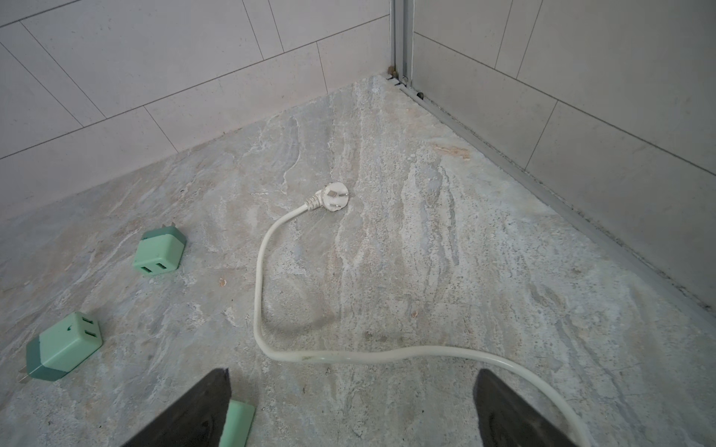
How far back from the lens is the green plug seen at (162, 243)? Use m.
Roughly 0.288m
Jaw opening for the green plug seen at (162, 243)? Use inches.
Roughly 1.9in
